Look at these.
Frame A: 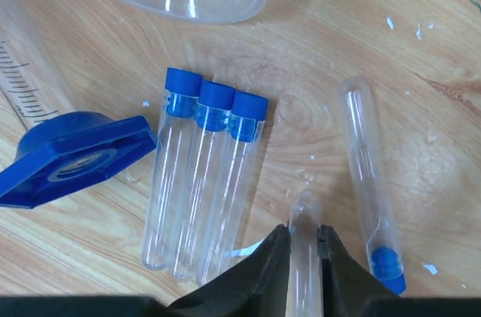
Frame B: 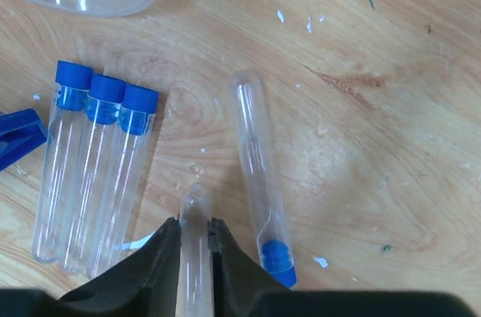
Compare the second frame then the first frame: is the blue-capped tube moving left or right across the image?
right
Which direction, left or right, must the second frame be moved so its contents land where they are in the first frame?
right
